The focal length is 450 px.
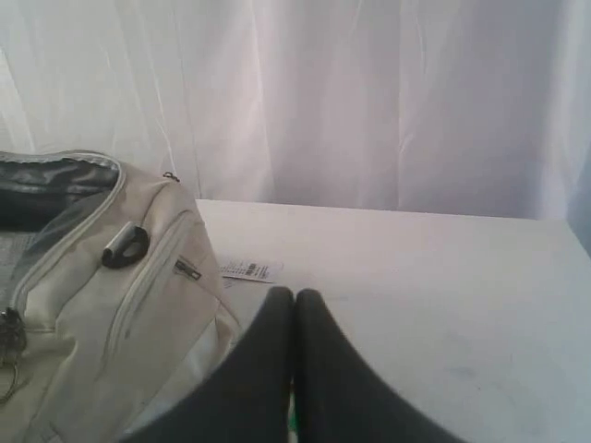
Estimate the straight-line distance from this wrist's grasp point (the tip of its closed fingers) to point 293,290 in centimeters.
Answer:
49.8

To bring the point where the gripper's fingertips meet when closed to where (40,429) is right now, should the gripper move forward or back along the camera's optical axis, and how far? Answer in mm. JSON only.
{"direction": "forward", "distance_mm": 208}

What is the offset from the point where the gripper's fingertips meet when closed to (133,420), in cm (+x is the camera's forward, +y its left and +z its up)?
(26.1, 13.3, -15.1)

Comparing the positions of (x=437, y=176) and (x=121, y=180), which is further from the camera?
(x=437, y=176)

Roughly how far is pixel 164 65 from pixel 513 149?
619 millimetres

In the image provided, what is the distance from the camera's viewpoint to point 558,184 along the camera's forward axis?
30.25 inches

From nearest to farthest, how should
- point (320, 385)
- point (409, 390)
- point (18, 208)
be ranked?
point (320, 385) < point (409, 390) < point (18, 208)

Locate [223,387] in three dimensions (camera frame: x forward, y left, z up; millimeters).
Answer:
(72, 11, -30)

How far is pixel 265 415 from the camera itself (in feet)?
0.211

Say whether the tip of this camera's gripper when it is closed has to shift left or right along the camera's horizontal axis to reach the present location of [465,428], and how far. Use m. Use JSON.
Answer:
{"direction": "right", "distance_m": 0.151}

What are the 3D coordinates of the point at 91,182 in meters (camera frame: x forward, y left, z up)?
(0.536, 0.237, 0.021)

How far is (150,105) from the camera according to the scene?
0.865m

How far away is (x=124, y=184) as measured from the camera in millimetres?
462

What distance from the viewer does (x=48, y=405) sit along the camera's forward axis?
13.01 inches

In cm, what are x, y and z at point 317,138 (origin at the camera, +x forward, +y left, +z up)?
(81.6, -4.0, 11.0)

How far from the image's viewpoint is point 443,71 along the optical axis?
725 mm

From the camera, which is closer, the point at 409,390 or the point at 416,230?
the point at 409,390

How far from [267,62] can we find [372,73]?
6.99 inches

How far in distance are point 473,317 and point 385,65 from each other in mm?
413

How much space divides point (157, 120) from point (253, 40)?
0.254 meters

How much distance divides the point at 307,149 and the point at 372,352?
0.425 m

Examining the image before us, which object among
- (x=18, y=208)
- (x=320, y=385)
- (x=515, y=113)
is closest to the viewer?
(x=320, y=385)

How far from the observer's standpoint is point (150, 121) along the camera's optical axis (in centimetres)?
88.2

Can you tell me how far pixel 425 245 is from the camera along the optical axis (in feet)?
2.253

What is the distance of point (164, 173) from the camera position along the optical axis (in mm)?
932

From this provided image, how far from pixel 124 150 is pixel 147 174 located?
478 millimetres
